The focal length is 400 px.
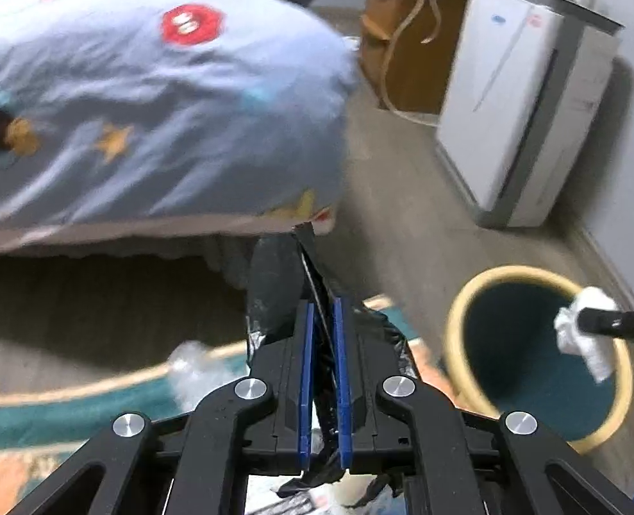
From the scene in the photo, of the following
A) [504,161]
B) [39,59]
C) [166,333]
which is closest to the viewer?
[39,59]

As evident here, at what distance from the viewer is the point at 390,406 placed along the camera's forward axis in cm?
7.3

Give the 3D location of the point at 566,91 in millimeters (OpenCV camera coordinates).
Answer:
(549, -349, 681)

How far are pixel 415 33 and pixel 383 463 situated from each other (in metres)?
1.385

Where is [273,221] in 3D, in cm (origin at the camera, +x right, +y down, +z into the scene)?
(-4.9, -4.0, 44.3)

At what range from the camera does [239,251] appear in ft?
1.812

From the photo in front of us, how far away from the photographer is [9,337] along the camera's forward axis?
579 mm

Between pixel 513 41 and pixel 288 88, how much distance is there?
634 millimetres

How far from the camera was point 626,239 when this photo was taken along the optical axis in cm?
73.1

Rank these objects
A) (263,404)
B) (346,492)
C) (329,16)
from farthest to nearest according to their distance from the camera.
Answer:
(329,16) > (346,492) > (263,404)

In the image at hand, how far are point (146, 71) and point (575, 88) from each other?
0.837 meters

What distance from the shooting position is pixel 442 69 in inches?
49.24

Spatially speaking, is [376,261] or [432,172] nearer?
[376,261]

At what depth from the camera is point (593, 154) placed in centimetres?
81.6

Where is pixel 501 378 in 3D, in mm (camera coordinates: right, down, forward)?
(307, 211, 593)

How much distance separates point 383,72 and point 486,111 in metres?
0.570

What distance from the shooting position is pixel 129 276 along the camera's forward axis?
2.381 feet

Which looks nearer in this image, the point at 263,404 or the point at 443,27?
the point at 263,404

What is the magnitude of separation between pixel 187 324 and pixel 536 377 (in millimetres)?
597

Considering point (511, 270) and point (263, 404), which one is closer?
point (263, 404)

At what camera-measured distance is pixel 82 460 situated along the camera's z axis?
0.052 meters

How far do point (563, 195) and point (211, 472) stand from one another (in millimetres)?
1167

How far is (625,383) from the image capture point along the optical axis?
0.350 m
